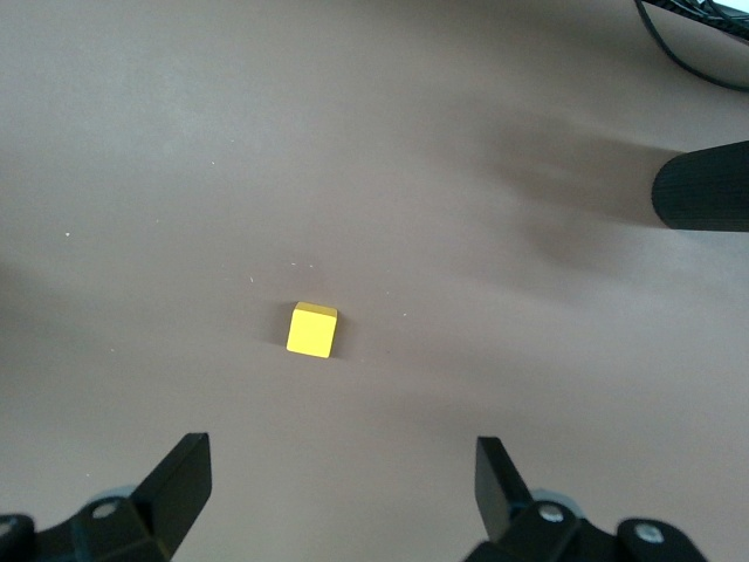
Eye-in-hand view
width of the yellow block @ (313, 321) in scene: 2 in.
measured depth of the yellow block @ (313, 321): 20 in.
